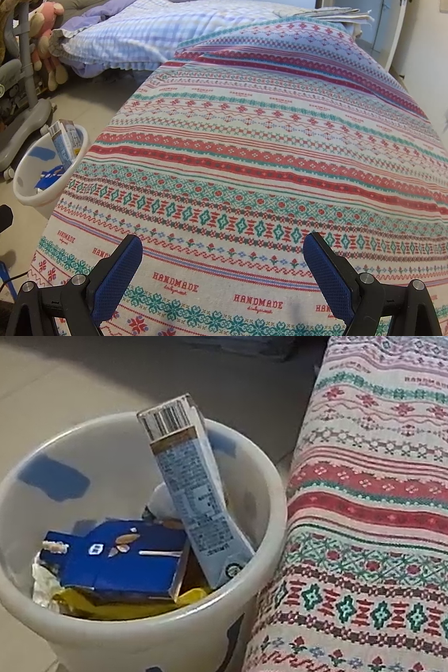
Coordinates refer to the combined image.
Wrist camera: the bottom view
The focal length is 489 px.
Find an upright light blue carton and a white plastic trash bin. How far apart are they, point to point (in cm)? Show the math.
Upright light blue carton: pixel (192, 482), depth ≈ 27.6 cm
White plastic trash bin: pixel (166, 664), depth ≈ 26.1 cm
Difference in the image plane ≈ 10.3 cm
Depth difference = 27.6 - 26.1 = 1.5 cm
Distance = sqrt(difference in the image plane^2 + depth difference^2) = sqrt(10.3^2 + 1.5^2) = 10.4 cm
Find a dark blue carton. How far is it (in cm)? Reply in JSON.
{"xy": [116, 565], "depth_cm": 28.6}
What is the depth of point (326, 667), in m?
0.207
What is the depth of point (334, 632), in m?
0.217
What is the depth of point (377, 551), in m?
0.249
